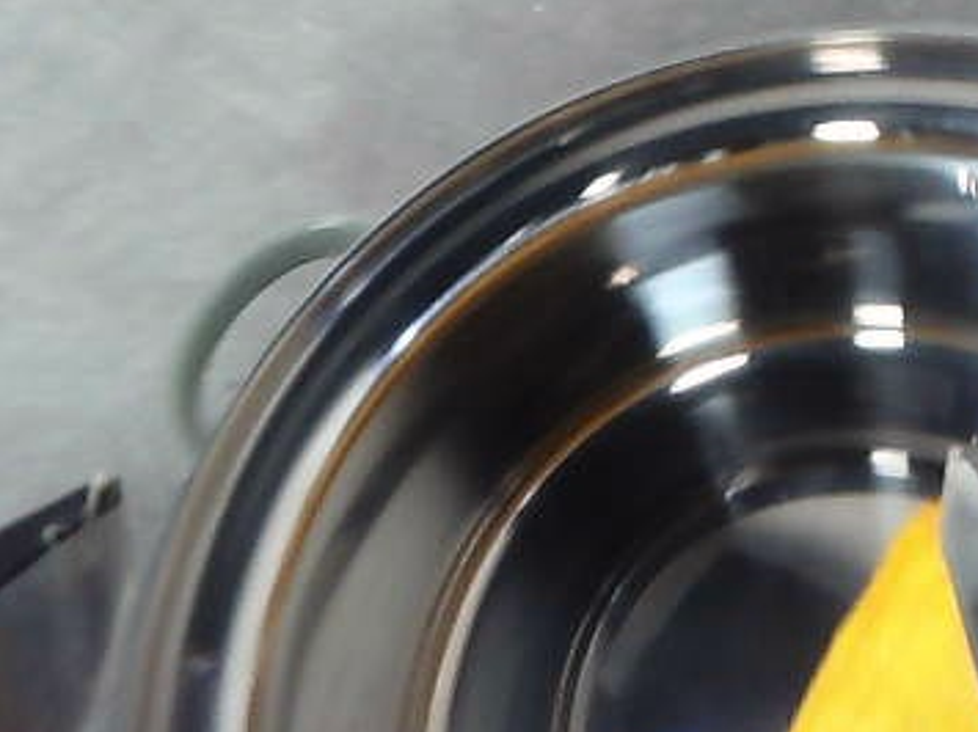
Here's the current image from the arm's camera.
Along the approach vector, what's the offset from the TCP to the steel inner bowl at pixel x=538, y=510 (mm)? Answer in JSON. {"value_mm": 145}
